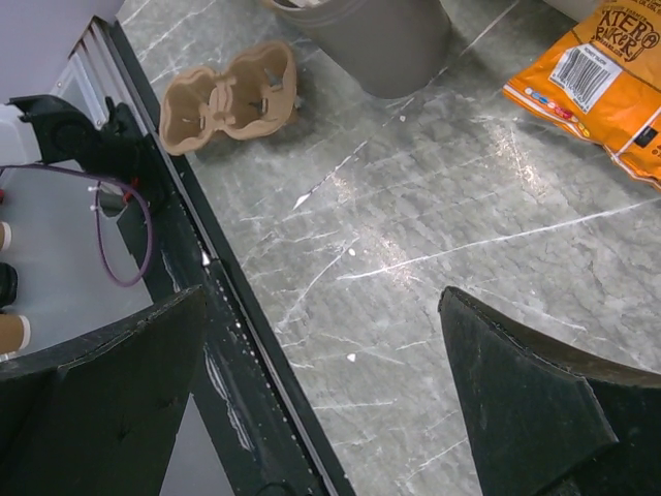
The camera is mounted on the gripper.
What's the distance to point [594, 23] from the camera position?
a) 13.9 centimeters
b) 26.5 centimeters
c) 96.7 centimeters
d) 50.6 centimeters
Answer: b
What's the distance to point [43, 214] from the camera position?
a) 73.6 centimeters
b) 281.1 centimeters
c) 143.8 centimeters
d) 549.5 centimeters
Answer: a
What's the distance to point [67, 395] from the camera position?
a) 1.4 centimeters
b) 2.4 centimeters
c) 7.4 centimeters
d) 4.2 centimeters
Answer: c
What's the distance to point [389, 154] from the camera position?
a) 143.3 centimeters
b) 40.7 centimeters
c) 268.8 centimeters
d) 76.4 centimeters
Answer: b
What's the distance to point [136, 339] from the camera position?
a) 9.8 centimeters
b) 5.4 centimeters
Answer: a
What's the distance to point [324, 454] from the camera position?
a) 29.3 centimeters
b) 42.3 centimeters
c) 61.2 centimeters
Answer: b
